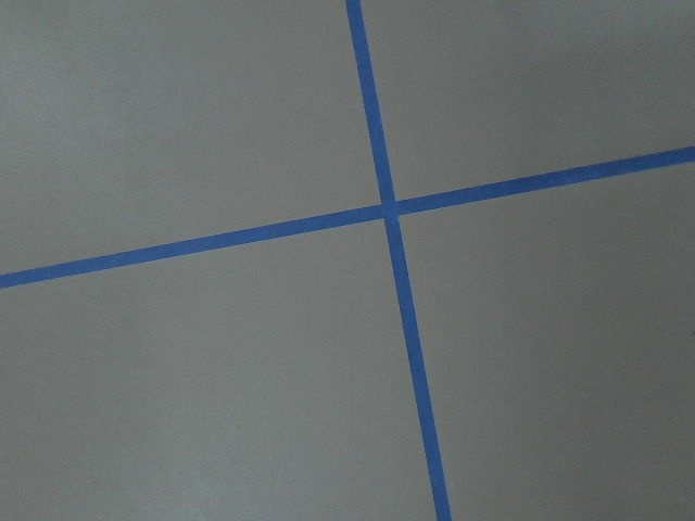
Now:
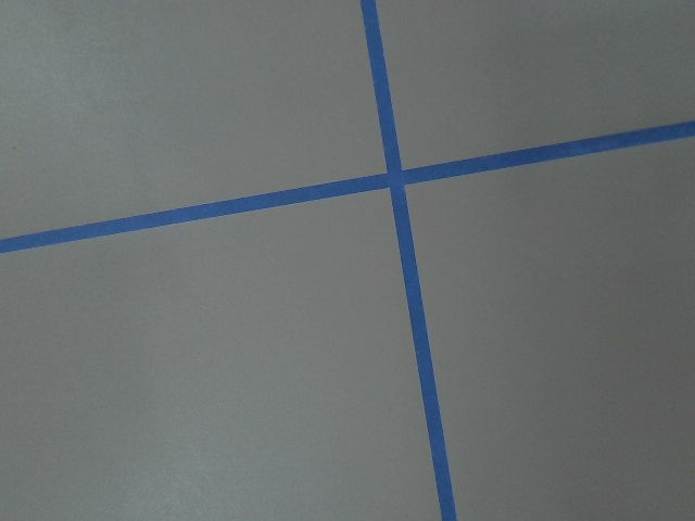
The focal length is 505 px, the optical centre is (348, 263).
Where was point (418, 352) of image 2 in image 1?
[415, 378]
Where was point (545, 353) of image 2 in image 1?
[539, 377]
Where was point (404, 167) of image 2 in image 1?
[397, 198]
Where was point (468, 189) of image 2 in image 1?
[460, 218]
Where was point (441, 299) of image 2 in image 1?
[436, 325]
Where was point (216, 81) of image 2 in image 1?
[214, 118]
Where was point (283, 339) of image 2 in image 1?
[283, 366]
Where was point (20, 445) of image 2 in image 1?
[29, 473]
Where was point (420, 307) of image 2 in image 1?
[416, 334]
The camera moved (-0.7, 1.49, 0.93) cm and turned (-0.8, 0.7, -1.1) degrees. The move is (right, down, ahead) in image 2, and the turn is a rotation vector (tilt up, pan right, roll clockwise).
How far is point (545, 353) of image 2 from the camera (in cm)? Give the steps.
Same point in image 1: (539, 377)
Lens distortion: small
Corrected for the turn = (539, 377) rotated by (0.8, -0.7, 1.1) degrees = (529, 373)
Shift in y = 373 - 353 = 20 px
Pixels from centre = 373 - 263 = 110 px
Depth = (focal length × move down - pixels from centre × move ahead) / shift = (505 × 1.49 - 110 × 0.93) / 20 = (752.45 - 102.3) / 20 = 650.15 / 20 = 32.5 cm
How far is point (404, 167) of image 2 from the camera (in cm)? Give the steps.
Same point in image 1: (397, 198)
Lens distortion: small
Corrected for the turn = (397, 198) rotated by (0.8, -0.7, 1.1) degrees = (392, 192)
Shift in y = 192 - 167 = 25 px
Pixels from centre = 192 - 263 = -71 px
Depth = (focal length × move down - pixels from centre × move ahead) / shift = (505 × 1.49 - (-71) × 0.93) / 25 = (752.45 - (-66.03)) / 25 = 818.48 / 25 = 32.7 cm
